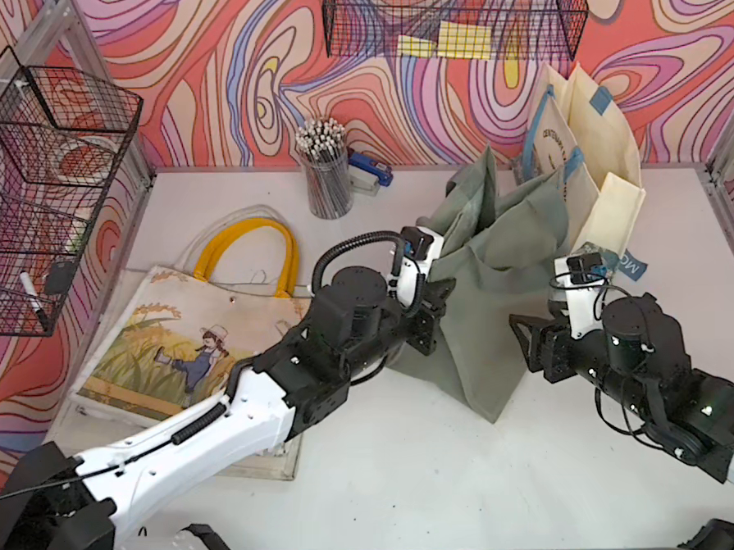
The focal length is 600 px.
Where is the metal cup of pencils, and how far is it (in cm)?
(322, 143), 101.4 cm
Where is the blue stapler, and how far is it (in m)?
(381, 173), 1.189 m
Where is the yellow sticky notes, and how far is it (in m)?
(453, 39), 0.934 m
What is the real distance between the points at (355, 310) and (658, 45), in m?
0.789
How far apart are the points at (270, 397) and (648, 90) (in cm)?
92.9
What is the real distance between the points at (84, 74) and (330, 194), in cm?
43.7
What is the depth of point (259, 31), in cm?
103.9
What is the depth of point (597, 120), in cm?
105.1
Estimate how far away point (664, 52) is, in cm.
105.8
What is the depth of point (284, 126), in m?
1.194
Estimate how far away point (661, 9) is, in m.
1.019
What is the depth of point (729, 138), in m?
1.203
